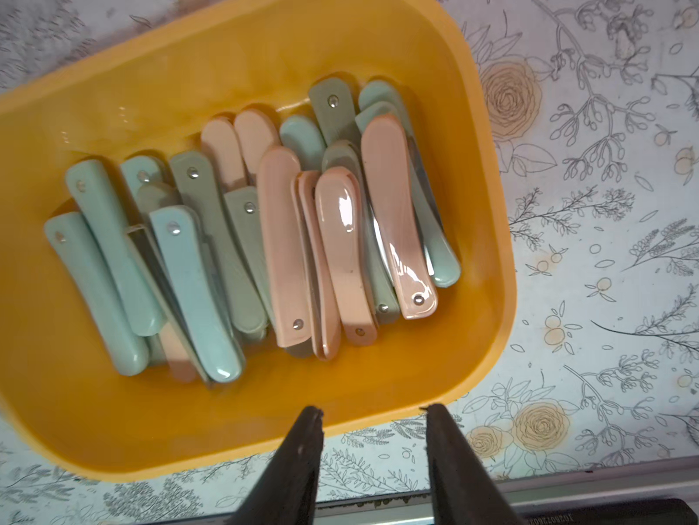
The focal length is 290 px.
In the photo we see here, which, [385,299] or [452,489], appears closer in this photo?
[452,489]

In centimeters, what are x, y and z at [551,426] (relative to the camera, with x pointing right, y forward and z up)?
(14.0, 19.4, -10.6)

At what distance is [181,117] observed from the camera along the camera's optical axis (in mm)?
166

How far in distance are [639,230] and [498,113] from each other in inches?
4.20

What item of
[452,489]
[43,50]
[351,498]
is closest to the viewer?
[452,489]

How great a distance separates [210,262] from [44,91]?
3.46 inches

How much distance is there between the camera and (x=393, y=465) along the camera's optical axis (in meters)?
0.220

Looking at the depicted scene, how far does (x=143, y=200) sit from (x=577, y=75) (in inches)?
9.59

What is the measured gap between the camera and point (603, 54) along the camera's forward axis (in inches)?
5.67

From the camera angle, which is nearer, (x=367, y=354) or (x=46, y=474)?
(x=367, y=354)

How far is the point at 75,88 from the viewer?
0.398 feet

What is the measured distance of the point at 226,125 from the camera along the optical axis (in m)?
0.165

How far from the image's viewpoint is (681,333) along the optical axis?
16.9 cm

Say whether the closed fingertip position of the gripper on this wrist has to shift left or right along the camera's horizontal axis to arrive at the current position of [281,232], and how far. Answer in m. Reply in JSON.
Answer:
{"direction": "left", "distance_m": 0.045}

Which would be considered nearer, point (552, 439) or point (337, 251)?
point (337, 251)

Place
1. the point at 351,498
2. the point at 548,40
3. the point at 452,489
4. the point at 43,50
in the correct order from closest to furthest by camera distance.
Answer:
1. the point at 452,489
2. the point at 548,40
3. the point at 43,50
4. the point at 351,498

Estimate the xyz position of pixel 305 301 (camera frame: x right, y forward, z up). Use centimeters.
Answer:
(-2.4, 16.8, -2.0)

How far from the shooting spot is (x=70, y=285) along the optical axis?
19.0 centimetres

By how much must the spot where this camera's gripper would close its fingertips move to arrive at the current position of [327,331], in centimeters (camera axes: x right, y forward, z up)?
(-2.0, 7.4, 1.4)

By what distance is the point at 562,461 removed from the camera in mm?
199

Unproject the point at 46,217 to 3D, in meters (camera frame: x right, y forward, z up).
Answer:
(-0.172, 0.182, 0.024)

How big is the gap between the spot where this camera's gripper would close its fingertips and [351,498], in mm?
184

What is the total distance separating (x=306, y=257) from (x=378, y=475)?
0.562 feet

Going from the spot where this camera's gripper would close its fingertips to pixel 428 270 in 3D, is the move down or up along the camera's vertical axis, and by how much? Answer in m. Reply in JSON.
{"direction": "up", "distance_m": 0.047}

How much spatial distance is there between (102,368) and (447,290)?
215 mm

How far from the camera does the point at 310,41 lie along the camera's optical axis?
0.430 feet

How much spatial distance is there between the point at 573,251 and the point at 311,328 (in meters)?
0.162
